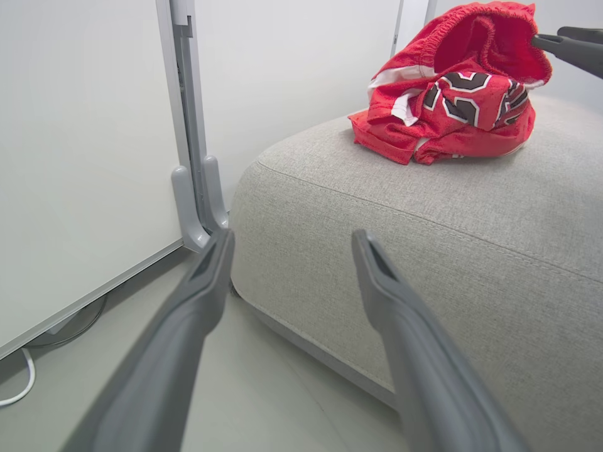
[request] does the seat at (466, 220) exceed 200 mm in distance from the camera
Yes or no?
[reply] yes
[request] The point at (113, 32) and the clothing at (454, 95): which one is nearer to the camera? Tell me briefly.
[reply] Should be the clothing at (454, 95).
[request] How far is the clothing at (454, 95) from the point at (53, 208), in mm? Tell me briefly.
[reply] ~550 mm
[request] From where this photo was taken, how far away is the point at (218, 107), in mm? Tell me briefly.
[reply] 647 mm from the camera.
[request] How far is the point at (517, 401) from the point at (522, 373), in mm? Tell me briefly.
[reply] Just about 35 mm.
[request] how far is the point at (218, 107) from the seat at (466, 220) in real life
[mm] Answer in a sentence.
[reply] My estimate is 550 mm.
